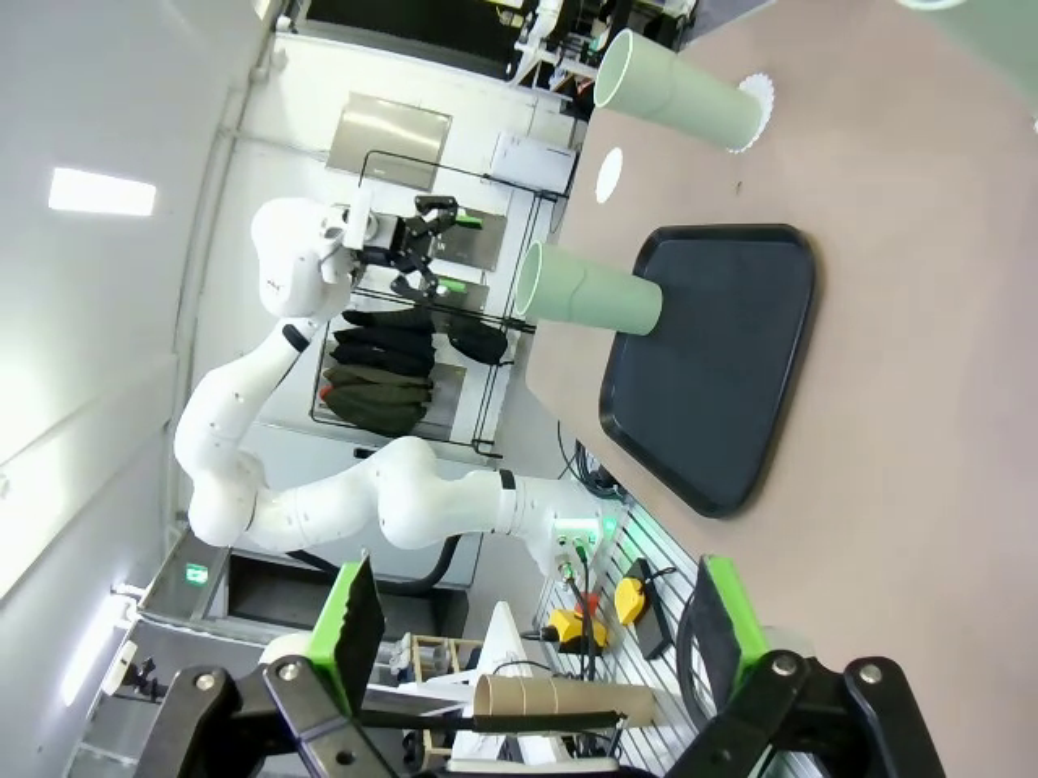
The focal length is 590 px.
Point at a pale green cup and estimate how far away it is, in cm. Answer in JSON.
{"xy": [560, 287], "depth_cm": 62.2}
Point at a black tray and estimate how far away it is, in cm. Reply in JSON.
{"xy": [693, 397], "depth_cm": 57.6}
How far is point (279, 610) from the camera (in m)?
4.836
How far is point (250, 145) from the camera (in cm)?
378.4
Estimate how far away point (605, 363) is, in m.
0.800
